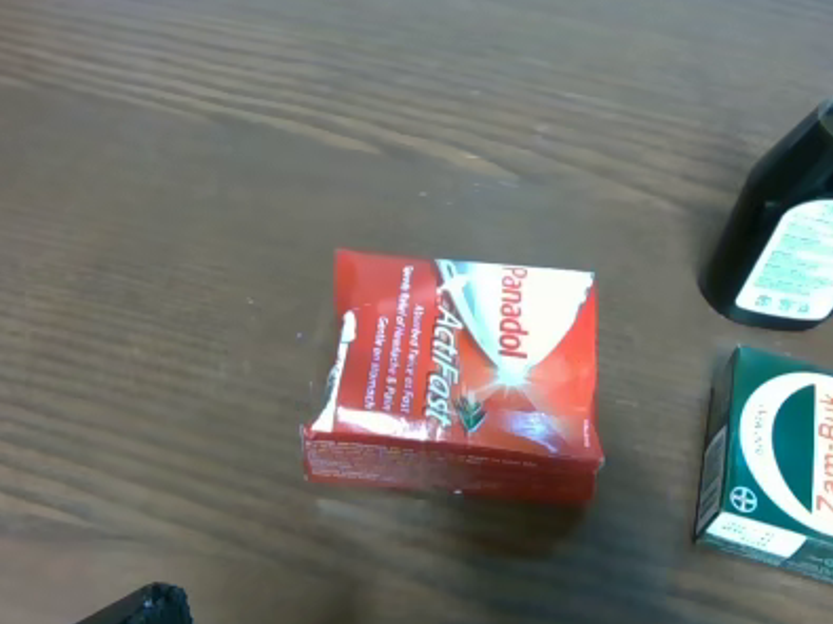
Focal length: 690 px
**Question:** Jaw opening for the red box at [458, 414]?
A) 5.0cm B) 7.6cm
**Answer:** B

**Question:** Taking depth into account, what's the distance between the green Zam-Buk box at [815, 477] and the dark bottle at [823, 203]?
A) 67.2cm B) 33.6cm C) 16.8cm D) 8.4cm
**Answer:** D

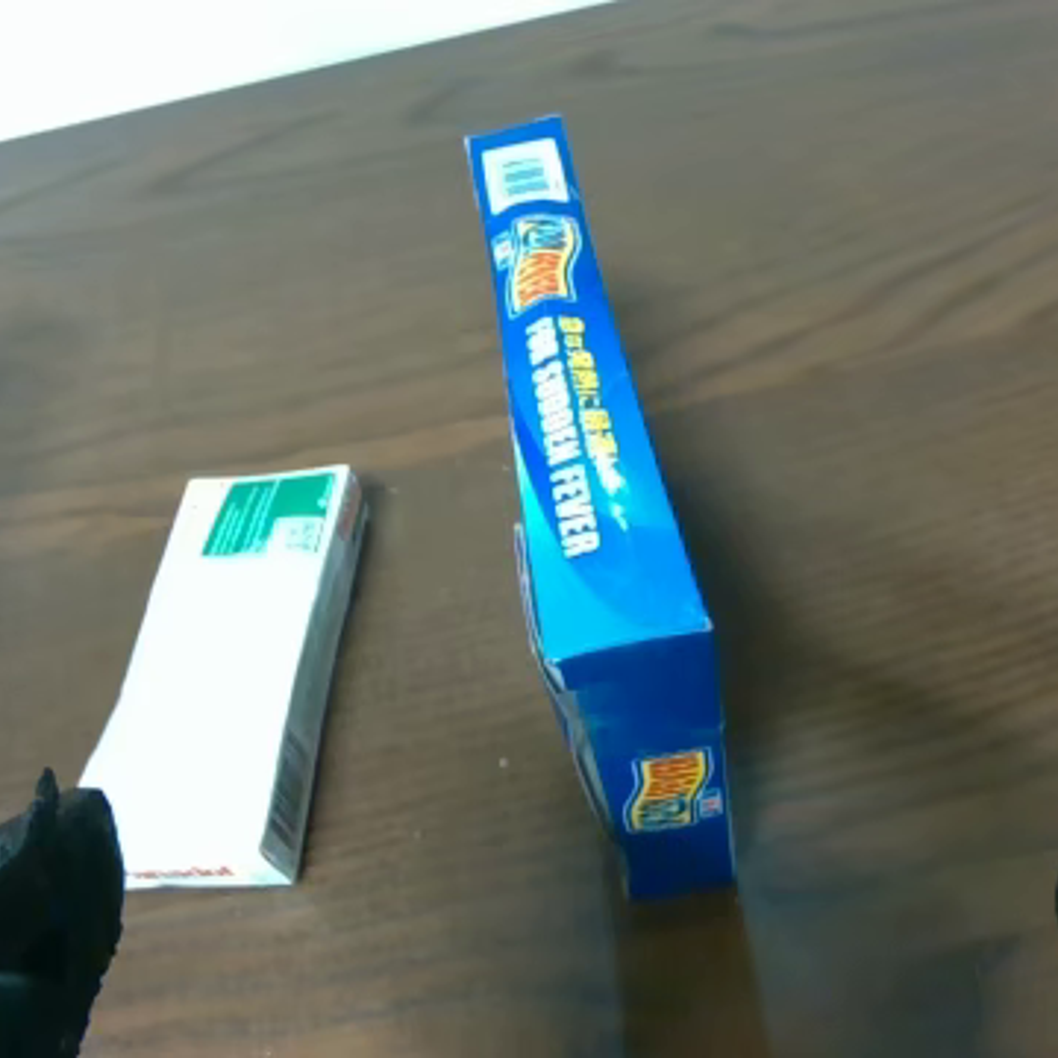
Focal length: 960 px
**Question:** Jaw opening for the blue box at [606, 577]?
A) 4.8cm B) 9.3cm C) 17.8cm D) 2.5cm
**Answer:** D

